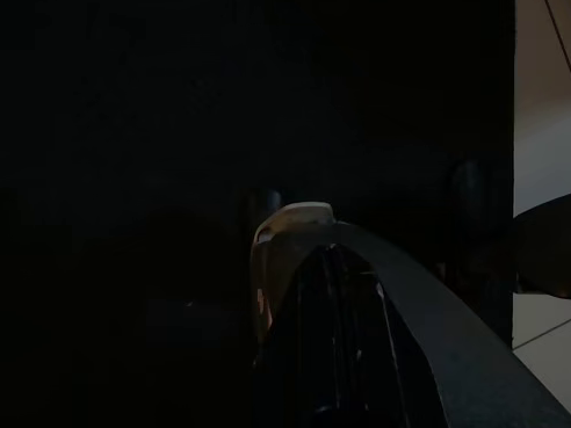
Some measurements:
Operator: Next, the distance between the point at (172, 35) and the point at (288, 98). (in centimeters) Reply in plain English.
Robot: The real-world distance between the point at (172, 35) and the point at (288, 98) is approximately 15.9 cm.
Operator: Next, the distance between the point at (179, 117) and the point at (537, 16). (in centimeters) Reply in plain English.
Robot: The real-world distance between the point at (179, 117) and the point at (537, 16) is approximately 53.0 cm.
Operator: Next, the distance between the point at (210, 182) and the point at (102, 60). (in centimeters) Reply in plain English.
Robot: The real-world distance between the point at (210, 182) and the point at (102, 60) is approximately 19.2 cm.
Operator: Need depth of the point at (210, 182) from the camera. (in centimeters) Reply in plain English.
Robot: From where the picture was taken, the point at (210, 182) is about 58.7 cm away.
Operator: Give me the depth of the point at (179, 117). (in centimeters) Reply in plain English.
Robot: The depth at the point at (179, 117) is 57.6 cm.
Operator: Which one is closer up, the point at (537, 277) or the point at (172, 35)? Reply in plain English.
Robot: The point at (537, 277) and the point at (172, 35) differ in depth, and the closer of them is the point at (537, 277).
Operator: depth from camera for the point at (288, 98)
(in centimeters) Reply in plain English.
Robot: The range from the camera to the point at (288, 98) is 59.1 cm.
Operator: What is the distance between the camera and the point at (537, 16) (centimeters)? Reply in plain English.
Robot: Seen from the camera, the point at (537, 16) lies at a depth of 66.2 cm.
